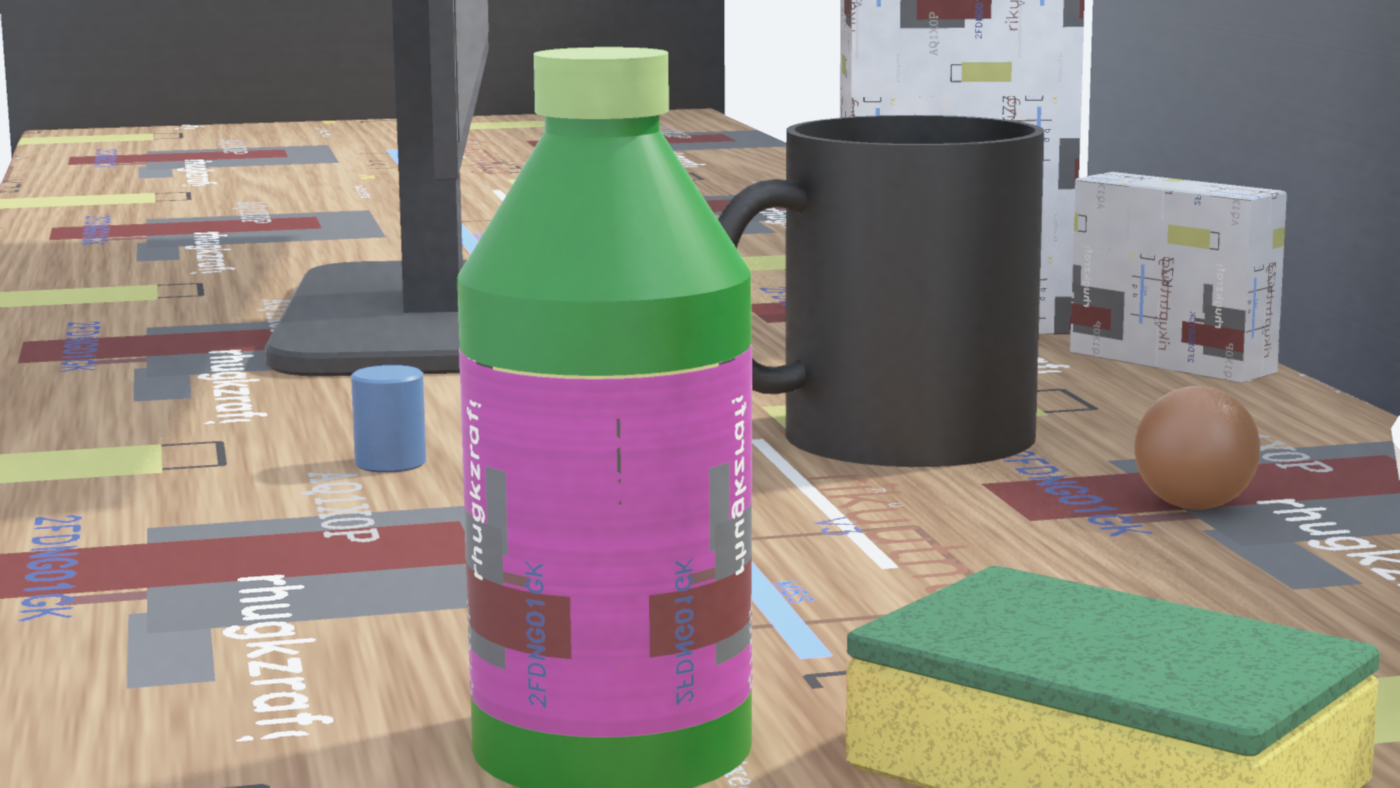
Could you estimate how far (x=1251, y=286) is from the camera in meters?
0.910

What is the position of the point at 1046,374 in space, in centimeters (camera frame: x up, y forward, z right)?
(0.8, 93.6, 14.1)

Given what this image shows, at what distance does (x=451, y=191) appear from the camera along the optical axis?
100.9 cm

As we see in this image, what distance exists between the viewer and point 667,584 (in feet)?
1.676

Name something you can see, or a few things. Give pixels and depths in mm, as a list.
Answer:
- sponge (1102, 693): 490 mm
- mug (907, 287): 783 mm

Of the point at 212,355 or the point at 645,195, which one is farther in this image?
the point at 212,355

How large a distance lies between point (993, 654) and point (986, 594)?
0.140ft

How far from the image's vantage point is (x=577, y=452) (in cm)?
50.1

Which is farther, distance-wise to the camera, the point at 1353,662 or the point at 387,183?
the point at 387,183

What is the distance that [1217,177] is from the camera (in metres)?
1.771

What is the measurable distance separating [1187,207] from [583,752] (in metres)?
0.486

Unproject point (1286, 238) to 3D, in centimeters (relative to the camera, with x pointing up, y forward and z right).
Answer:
(11.3, 166.8, 42.6)

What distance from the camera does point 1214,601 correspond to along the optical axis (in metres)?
0.653

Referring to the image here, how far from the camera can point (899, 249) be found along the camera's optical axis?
30.71 inches

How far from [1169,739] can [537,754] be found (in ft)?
0.463

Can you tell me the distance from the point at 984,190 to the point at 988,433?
86 mm

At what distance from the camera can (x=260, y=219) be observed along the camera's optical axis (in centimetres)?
134.7

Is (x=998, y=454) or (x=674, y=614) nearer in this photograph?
(x=674, y=614)
